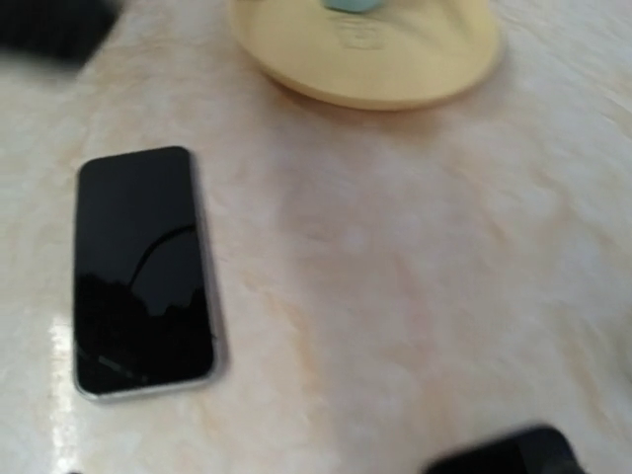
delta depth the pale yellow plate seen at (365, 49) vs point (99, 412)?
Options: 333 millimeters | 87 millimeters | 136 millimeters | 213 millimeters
136 millimeters
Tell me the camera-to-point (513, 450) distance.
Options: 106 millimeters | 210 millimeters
210 millimeters
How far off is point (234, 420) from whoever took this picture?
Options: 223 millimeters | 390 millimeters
223 millimeters
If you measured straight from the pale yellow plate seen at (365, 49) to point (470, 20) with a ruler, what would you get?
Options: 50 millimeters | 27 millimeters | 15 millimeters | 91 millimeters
91 millimeters
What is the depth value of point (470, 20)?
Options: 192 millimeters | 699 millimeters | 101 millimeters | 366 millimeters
366 millimeters
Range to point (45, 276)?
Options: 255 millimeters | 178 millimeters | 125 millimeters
255 millimeters
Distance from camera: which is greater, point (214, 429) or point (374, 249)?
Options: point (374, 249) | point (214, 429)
point (374, 249)
